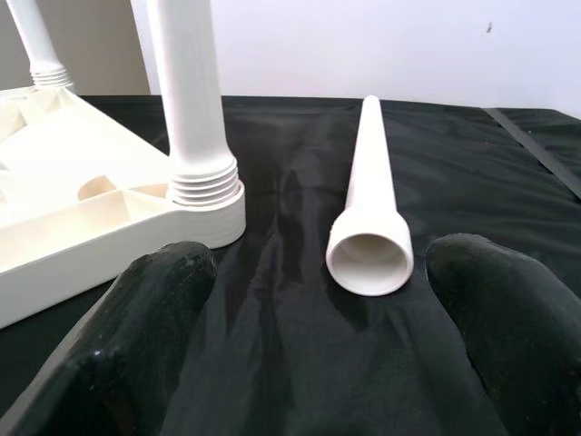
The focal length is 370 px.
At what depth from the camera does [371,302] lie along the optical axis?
0.229 metres

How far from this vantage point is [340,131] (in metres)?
0.506

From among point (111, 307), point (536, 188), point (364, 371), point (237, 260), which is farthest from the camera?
point (536, 188)

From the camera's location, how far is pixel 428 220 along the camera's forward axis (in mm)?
318

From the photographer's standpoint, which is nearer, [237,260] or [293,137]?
[237,260]

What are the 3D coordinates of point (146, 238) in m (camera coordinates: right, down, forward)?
(-0.098, 0.016, 0.238)

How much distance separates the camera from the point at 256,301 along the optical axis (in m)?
0.226

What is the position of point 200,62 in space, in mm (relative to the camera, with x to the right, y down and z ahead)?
(-54, -86, 205)

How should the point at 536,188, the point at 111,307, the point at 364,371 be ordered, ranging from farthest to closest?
the point at 536,188 > the point at 364,371 > the point at 111,307

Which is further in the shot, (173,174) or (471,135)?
(471,135)

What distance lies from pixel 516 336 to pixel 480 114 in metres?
0.623

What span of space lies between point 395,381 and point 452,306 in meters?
0.113

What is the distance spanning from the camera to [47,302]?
212 millimetres

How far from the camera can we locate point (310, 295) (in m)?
0.232

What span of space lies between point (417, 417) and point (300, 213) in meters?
0.184

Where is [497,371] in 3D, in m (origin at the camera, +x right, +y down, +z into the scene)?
(0.040, 0.031, 0.071)

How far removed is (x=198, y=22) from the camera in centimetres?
19.5

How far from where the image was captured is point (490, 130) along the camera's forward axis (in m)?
0.534

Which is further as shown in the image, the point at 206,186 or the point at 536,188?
the point at 536,188

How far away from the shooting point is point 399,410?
0.168m

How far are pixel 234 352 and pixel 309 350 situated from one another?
0.040 metres

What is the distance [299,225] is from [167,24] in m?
0.171

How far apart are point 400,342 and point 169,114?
0.192 meters
